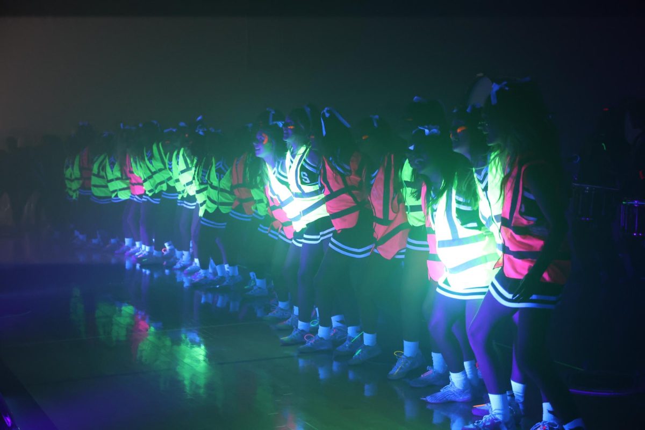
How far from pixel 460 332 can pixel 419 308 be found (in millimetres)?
611

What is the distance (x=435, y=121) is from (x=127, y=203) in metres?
7.80

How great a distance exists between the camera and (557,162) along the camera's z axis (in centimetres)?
359

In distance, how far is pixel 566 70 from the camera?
23.4 feet

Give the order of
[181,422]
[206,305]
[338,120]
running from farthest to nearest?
[206,305] → [338,120] → [181,422]

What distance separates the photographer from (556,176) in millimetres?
3551

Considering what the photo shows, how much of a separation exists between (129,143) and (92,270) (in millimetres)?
2189

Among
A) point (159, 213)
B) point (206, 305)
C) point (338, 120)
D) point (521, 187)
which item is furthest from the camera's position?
point (159, 213)

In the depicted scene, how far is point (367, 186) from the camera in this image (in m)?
5.73

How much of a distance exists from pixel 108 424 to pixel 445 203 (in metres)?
2.45

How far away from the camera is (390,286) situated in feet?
19.0

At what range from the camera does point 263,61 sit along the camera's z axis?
10898 mm

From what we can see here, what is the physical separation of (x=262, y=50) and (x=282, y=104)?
0.97m

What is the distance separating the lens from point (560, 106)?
24.2 feet

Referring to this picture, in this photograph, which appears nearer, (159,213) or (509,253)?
(509,253)

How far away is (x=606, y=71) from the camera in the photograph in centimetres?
704

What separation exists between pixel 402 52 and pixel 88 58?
706 cm

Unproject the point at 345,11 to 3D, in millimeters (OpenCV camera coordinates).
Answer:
(278, -2479, 8672)

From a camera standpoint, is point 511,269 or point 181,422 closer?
point 511,269

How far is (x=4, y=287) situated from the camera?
30.8 feet

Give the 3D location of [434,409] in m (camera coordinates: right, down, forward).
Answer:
(0.71, 1.23, 4.52)

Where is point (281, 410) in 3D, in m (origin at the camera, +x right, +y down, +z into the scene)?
(-0.26, 1.24, 4.53)

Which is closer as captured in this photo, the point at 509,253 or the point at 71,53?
the point at 509,253
